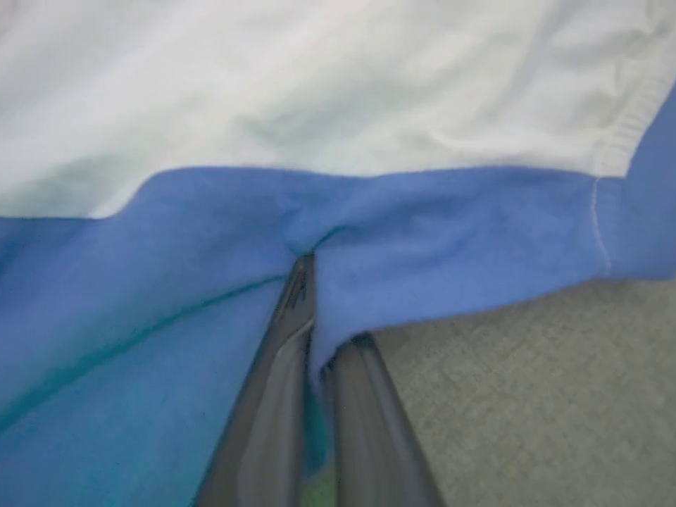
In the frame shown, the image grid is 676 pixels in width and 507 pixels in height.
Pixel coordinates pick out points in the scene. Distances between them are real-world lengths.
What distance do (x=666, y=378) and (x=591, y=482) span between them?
3.9cm

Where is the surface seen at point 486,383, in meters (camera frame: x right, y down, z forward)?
(0.043, 0.038, 0.105)

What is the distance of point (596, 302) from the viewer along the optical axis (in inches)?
4.40

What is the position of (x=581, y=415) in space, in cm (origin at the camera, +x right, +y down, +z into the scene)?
(7.0, 4.7, 10.6)

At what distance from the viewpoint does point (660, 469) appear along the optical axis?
0.105 m

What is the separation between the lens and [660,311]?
4.48 inches

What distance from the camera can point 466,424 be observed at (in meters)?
0.103

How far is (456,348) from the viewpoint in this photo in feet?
0.349

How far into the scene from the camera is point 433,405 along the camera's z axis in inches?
4.05

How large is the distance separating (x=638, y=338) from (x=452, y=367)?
0.059 meters

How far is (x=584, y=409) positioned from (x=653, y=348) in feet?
0.098

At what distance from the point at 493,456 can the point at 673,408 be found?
0.058m

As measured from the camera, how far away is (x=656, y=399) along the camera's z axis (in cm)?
10.9

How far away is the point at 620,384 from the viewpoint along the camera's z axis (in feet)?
0.356

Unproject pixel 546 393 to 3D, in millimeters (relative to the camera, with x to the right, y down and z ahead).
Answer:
(60, 41, 106)

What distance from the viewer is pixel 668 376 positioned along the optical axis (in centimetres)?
11.0
